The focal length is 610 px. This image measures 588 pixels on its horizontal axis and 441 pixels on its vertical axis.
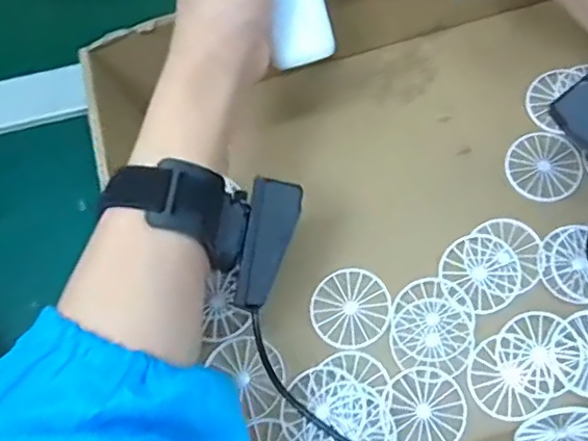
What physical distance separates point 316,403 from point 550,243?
17.7cm

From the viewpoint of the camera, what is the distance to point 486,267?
1.231ft

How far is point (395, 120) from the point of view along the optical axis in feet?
1.432

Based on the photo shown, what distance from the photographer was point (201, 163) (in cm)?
30.8

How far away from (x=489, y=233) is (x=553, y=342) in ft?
0.260

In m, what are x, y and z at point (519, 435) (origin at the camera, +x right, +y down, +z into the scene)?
(0.128, 0.122, 0.331)

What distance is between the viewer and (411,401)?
354 mm

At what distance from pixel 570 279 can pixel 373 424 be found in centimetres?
15.2

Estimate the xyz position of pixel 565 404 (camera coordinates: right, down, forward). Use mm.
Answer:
(159, 108, 338)

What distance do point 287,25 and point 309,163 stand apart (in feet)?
0.333

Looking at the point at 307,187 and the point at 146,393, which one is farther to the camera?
the point at 307,187

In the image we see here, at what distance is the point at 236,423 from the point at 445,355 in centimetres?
14.4

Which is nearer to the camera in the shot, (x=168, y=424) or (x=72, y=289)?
(x=168, y=424)

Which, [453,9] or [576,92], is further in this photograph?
[453,9]

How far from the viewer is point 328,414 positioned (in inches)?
14.06

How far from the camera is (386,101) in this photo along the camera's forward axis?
43.7 cm

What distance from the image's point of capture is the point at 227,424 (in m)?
0.276

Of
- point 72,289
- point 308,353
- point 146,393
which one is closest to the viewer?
point 146,393

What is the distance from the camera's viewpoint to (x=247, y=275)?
12.69 inches

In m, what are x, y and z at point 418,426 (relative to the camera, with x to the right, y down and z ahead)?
(0.073, 0.121, 0.348)

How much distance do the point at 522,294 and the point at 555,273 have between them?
2.6cm

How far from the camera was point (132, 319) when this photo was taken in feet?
0.899

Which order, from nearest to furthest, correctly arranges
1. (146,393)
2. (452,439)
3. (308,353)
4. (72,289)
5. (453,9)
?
(146,393) → (72,289) → (452,439) → (308,353) → (453,9)
